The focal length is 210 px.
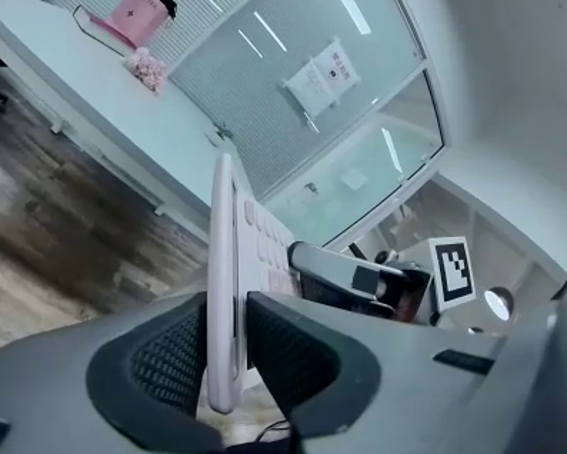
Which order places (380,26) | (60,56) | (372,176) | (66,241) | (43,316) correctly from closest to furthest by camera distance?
(60,56), (43,316), (66,241), (380,26), (372,176)

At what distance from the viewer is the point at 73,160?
2.872ft

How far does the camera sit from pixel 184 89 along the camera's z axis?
103.7 cm

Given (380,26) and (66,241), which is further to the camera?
(380,26)

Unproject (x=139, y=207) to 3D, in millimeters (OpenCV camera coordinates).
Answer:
(-974, -108, 1250)

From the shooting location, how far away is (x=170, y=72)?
93.1 centimetres

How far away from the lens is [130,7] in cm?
50.5

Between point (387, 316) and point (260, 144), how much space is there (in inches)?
56.44

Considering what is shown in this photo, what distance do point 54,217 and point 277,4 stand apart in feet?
5.640

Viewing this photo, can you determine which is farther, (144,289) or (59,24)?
(144,289)

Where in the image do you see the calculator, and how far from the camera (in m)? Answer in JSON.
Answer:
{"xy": [224, 254], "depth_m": 0.101}

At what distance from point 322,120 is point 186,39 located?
1.068m

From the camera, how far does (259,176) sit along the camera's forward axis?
1604mm

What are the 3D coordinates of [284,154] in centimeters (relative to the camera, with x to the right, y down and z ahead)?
(2.4, -53.3, 156.2)

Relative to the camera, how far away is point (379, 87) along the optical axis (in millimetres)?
1456

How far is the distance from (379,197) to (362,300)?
236.3 centimetres

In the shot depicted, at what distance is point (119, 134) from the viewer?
281 mm

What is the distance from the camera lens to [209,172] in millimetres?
560

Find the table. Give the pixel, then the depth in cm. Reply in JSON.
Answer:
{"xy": [100, 69], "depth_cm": 31.7}
